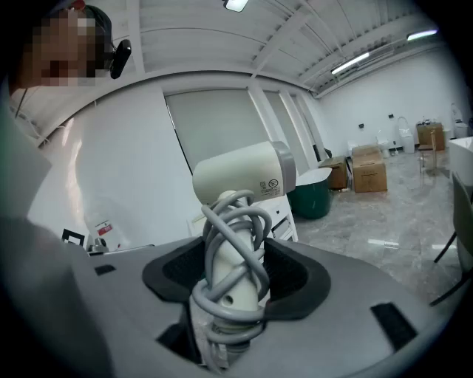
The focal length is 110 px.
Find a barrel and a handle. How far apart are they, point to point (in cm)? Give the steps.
Barrel: pixel (244, 177), depth ≈ 10.9 cm
Handle: pixel (230, 258), depth ≈ 7.0 cm
Difference across the image ≈ 6.0 cm
Depth difference = 10.9 − 7.0 = 3.9 cm
Distance = √(difference across the image² + depth difference²) = √(6.0² + 3.9²) = 7.2 cm
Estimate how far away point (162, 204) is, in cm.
104.7
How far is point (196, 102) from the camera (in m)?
1.42
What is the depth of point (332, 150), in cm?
294.1
